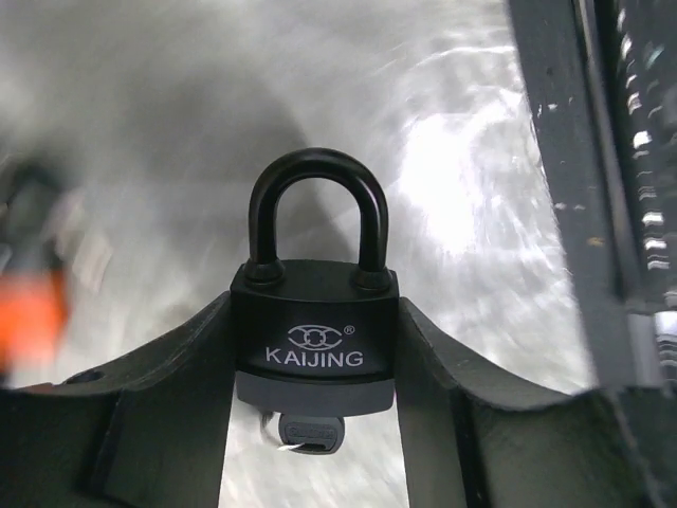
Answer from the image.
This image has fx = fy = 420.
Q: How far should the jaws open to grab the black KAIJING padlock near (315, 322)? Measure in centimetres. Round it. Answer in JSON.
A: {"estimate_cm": 5}
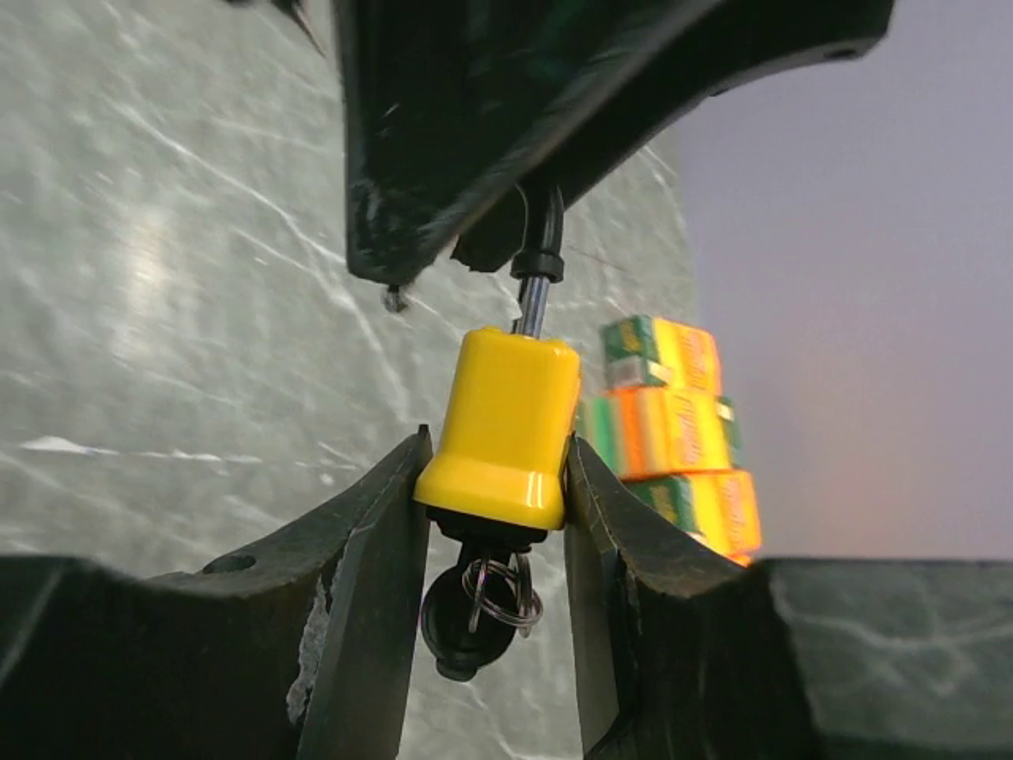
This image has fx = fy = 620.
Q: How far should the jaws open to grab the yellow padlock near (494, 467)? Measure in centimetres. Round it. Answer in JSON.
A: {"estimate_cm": 2}
